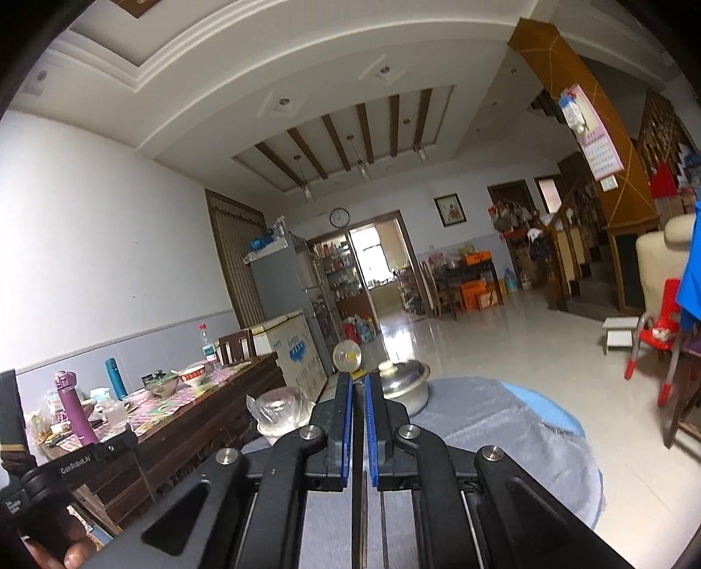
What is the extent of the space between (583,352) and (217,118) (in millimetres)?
3525

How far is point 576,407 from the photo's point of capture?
1.041 m

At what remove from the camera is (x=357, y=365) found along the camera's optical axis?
2.905 metres

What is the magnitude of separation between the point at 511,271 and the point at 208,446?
5.170m

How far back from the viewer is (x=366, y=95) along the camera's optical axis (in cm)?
202.7

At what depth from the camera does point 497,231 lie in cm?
445.6

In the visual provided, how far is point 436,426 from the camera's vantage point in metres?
0.575

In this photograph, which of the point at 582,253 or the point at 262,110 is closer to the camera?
the point at 262,110

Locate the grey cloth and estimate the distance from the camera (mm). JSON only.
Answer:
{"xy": [504, 420], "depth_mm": 483}

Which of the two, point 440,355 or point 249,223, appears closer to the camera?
point 440,355

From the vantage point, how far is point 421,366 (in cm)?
69.8

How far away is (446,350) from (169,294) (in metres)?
2.736

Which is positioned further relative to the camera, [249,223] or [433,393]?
[249,223]

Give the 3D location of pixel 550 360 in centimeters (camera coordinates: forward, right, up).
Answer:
(166.1, 150.8, -40.2)

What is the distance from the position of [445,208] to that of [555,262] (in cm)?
254.4

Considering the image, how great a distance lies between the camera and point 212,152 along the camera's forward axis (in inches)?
83.20

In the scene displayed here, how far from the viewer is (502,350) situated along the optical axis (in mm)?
2217

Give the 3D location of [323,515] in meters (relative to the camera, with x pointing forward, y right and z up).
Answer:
(0.383, -0.057, -0.378)

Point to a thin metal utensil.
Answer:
[358, 438]
